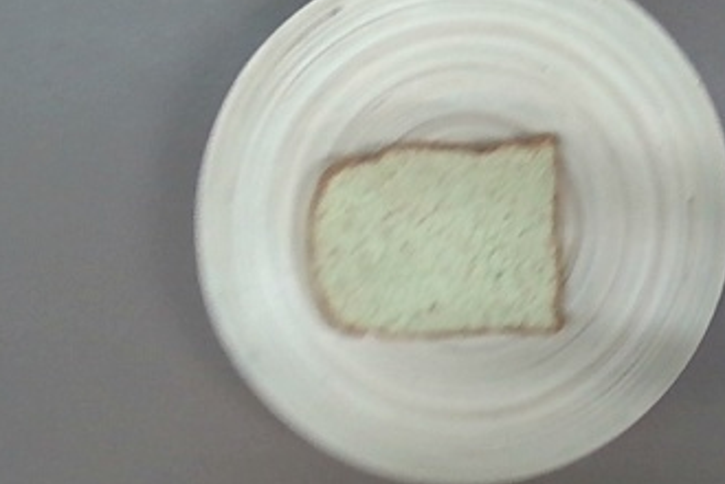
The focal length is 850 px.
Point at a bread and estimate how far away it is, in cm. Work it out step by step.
Location: (433, 238)
Edges: (310, 242), (558, 233)
Span in pixels = sqrt((558 - 310)^2 + (242 - 233)^2) = 248 px
Physical span ≈ 14.0 cm
Distance = focal length * physical span / span in pixels = 850 * 14.0 / 248 = 48.0 cm
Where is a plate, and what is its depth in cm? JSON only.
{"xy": [464, 42], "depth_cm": 46.9}
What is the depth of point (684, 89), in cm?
47.7
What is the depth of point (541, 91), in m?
0.486
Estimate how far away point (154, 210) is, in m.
0.486
